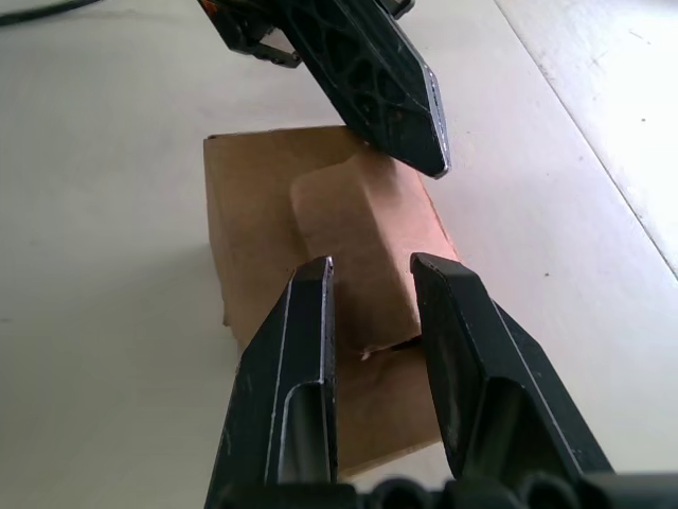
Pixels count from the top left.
Say which is more distant from the camera: the point at x=296, y=353 or the point at x=303, y=30.
The point at x=303, y=30
Calculate the distance from the point at x=612, y=134 to the point at x=458, y=345. Use millimeters.
Approx. 273 mm
I'm wondering how far the point at x=296, y=353 is from the point at x=267, y=33. Use millimeters.
Approx. 111 mm
What's the spatial distance between the point at x=371, y=415 and the point at x=614, y=186 in millimeters?
Approx. 234 mm
The point at x=614, y=186 — depth in millimeters?
Approx. 248 mm
I need to know which of the point at x=371, y=415 and the point at x=458, y=345 is farther from the camera.
The point at x=371, y=415
please estimate depth for the point at x=612, y=134
Use millimeters.
Approx. 270 mm
What's the distance to the point at x=267, y=33 from the camera position in millimeters?
Approx. 133 mm
